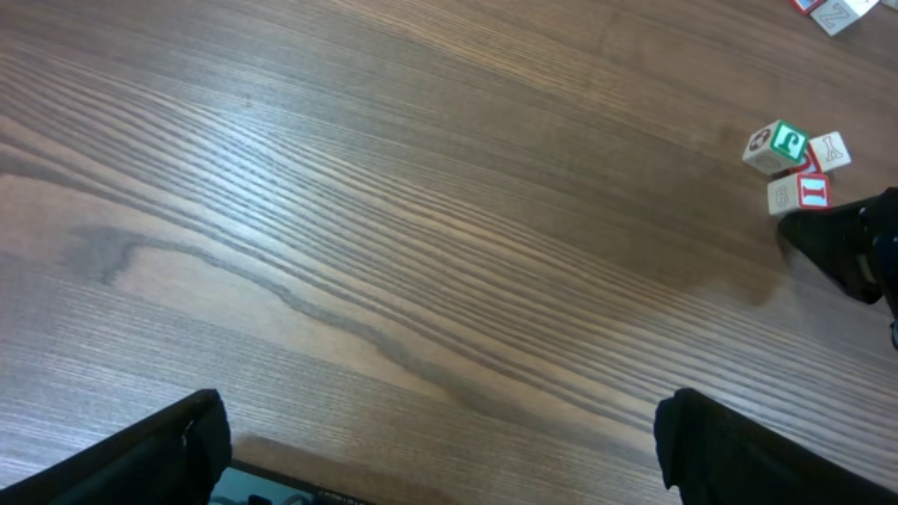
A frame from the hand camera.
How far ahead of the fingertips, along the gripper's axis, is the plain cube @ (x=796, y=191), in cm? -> 27.8
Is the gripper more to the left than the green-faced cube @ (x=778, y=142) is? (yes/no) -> Yes
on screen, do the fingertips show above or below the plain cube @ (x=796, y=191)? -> Below
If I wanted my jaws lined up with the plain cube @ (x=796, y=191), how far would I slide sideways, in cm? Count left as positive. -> -27.8
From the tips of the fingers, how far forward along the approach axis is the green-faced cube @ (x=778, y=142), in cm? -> 30.0
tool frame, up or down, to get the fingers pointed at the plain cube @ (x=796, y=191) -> down
